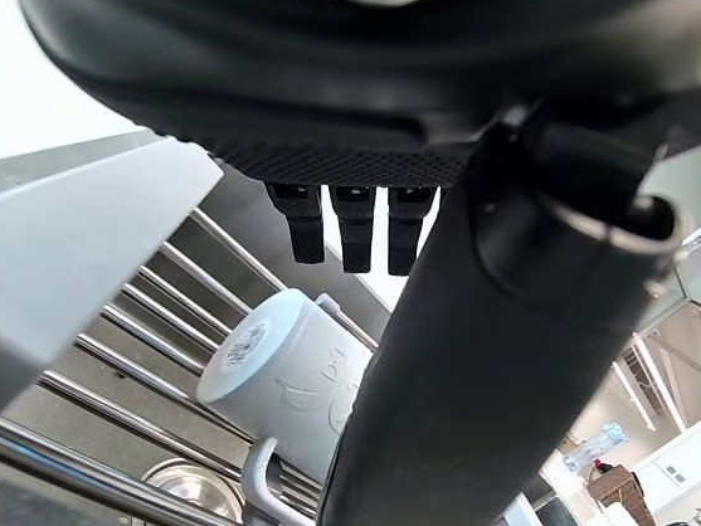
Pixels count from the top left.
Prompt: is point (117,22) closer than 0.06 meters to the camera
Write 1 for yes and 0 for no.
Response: 1

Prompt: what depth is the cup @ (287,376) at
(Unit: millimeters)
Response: Looks like 176 millimeters.

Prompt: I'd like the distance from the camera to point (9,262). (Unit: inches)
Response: I'd estimate 3.3 inches.

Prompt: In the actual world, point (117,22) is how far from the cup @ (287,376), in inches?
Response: approx 6.0 inches

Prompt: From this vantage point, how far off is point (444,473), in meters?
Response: 0.058 meters from the camera.

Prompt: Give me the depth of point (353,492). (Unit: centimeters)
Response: The camera is 6.8 centimeters from point (353,492).

